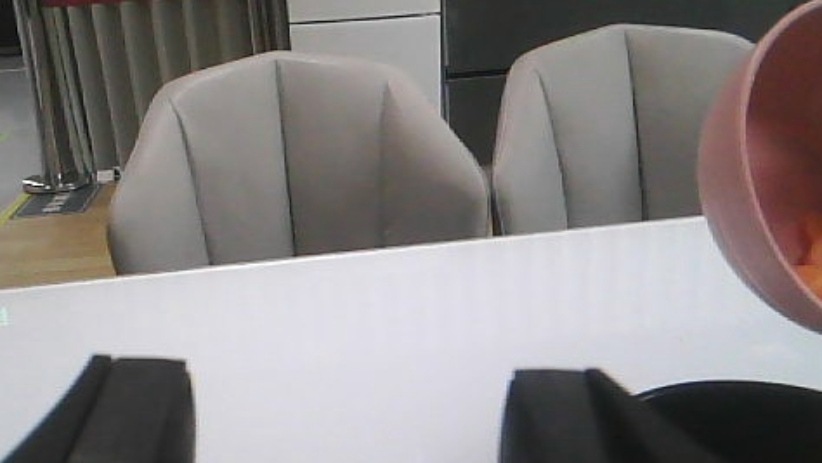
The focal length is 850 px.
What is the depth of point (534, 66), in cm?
119.8
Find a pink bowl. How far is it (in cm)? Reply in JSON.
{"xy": [800, 144], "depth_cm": 35.6}
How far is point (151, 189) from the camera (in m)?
1.065
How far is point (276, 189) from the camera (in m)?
1.173
